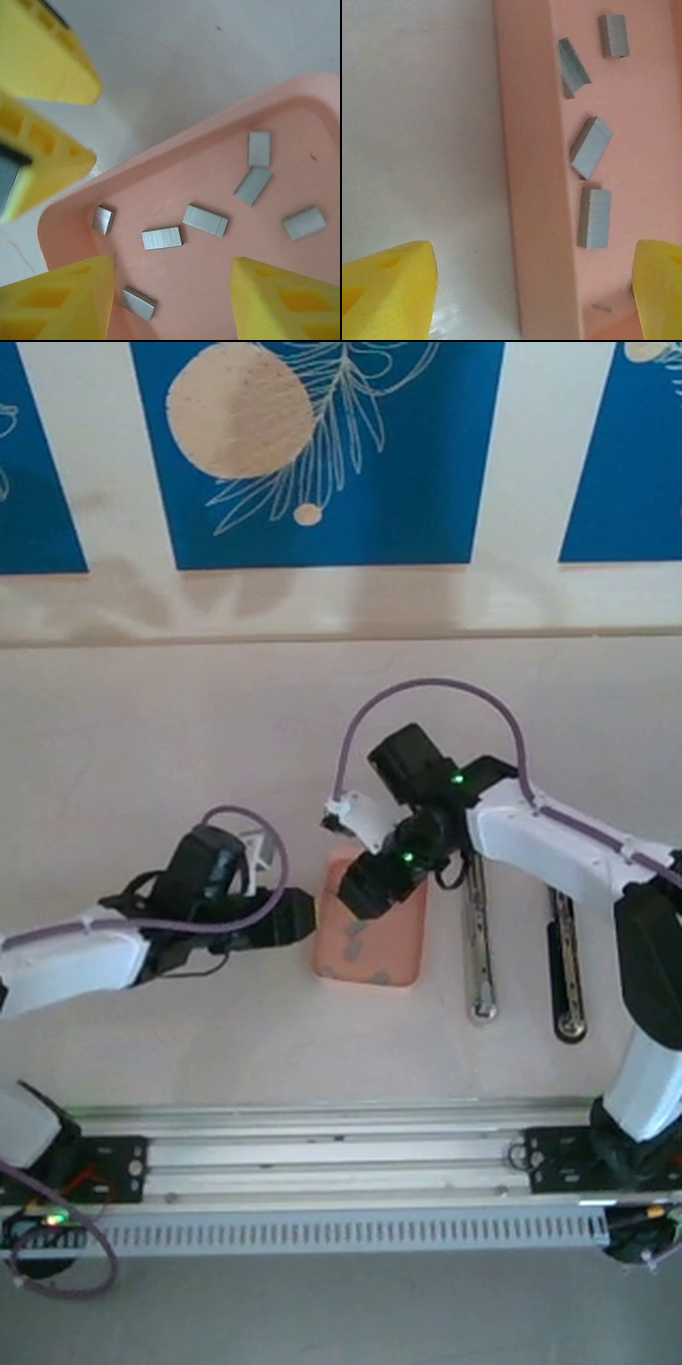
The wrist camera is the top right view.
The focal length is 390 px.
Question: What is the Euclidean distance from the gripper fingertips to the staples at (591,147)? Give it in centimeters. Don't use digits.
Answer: Eight centimetres.

